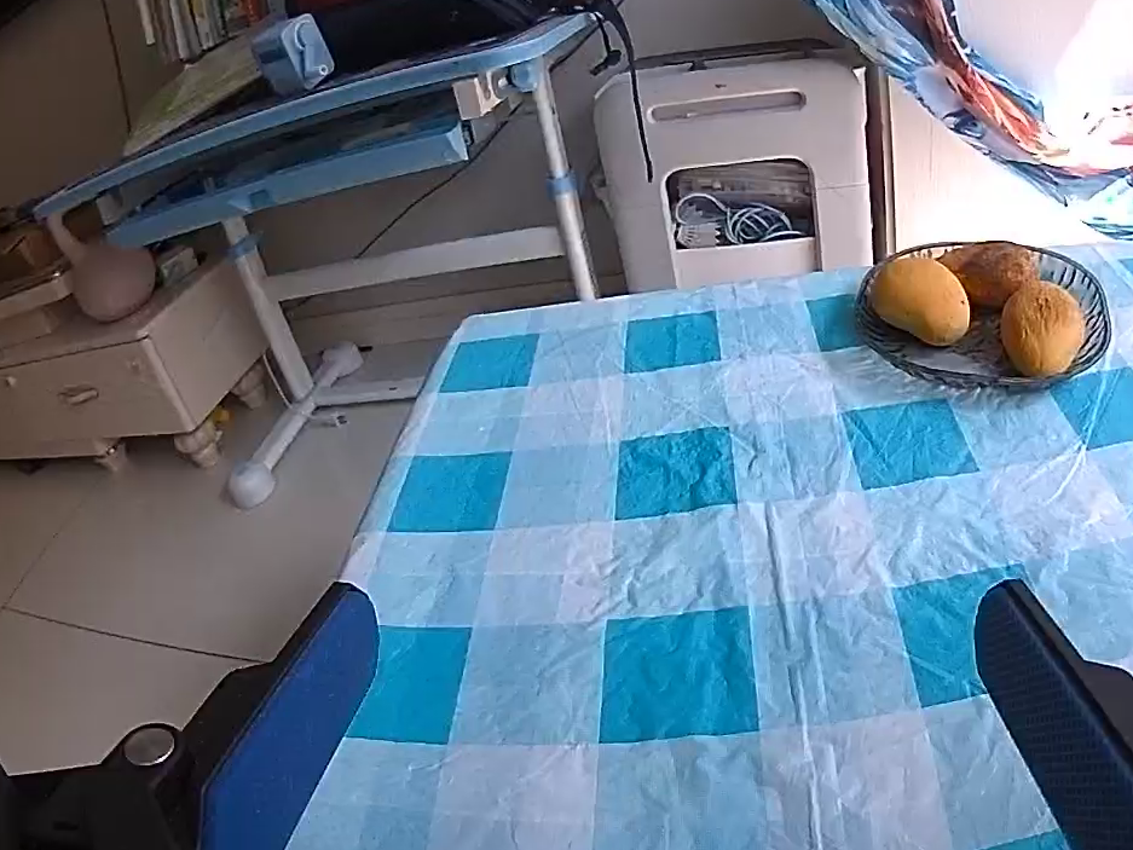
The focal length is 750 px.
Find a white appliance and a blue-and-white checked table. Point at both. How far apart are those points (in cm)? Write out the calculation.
White appliance: pixel (738, 175), depth: about 99.8 cm
Blue-and-white checked table: pixel (677, 466), depth: about 34.8 cm
Offset in the image plane: about 33.3 cm
Depth offset = 99.8 - 34.8 = 65.0 cm
Total distance = sqrt(offset in the image plane^2 + depth offset^2) = sqrt(33.3^2 + 65.0^2) = 73.0 cm
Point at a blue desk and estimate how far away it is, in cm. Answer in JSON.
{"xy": [339, 102], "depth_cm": 65.3}
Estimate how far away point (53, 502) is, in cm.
115.6
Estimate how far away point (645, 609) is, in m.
0.281
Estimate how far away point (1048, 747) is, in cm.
8.2
